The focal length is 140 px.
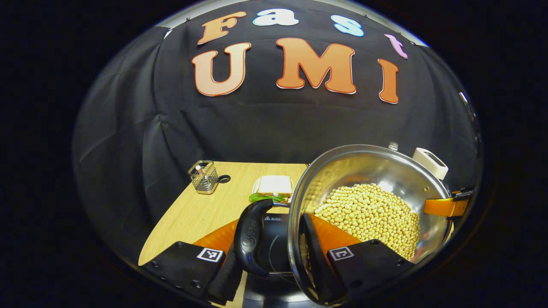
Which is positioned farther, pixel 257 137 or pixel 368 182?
pixel 257 137

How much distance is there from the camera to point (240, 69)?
442mm

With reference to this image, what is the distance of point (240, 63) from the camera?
0.426 meters

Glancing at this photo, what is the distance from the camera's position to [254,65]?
0.432m

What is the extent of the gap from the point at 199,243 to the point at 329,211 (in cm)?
16.5

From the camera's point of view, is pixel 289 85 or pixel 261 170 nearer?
pixel 289 85

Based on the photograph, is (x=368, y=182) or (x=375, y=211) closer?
(x=375, y=211)

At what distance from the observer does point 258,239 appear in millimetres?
81

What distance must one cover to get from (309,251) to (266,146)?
0.581 meters

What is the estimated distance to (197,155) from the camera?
0.695 meters

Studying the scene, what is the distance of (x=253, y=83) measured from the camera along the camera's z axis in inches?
18.82

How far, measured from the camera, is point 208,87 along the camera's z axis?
49.2 cm

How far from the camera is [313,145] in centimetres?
60.1

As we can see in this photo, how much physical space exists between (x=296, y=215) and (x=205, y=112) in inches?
25.40

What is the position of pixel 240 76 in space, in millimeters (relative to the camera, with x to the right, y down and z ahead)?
(-138, -370, 461)

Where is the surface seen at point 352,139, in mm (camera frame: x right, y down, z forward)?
(364, -84, 549)

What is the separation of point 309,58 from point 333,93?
190mm

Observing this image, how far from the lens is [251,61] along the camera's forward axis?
42.3 cm

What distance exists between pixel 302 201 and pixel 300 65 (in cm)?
54.2

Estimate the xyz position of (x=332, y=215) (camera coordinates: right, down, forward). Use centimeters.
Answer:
(8.1, 9.5, 15.6)

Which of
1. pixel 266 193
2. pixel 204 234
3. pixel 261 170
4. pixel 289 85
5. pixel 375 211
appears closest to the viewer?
pixel 375 211

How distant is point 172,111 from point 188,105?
4.23 inches

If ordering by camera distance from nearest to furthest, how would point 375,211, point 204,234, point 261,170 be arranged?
point 375,211 < point 204,234 < point 261,170
